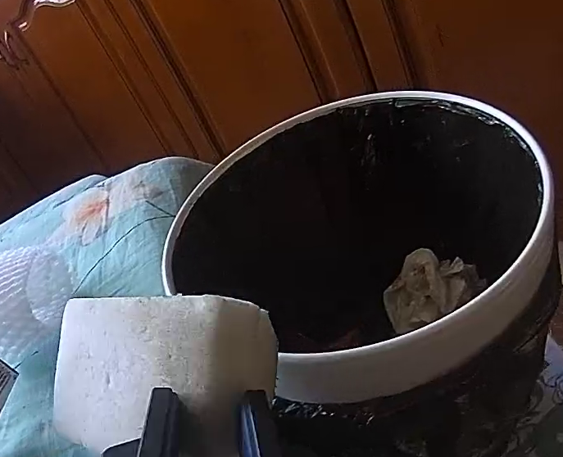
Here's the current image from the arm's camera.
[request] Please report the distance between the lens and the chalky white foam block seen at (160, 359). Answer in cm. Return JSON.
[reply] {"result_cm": 12.6}
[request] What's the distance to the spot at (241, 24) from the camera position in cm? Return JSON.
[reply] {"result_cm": 76.9}
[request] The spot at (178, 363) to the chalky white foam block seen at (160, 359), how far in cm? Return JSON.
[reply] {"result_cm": 0.7}
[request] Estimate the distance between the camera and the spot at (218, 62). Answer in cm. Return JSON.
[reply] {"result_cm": 85.3}
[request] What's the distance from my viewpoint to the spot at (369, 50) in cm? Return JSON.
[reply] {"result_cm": 69.7}
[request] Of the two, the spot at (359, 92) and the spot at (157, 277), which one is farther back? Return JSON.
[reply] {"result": "spot at (359, 92)"}
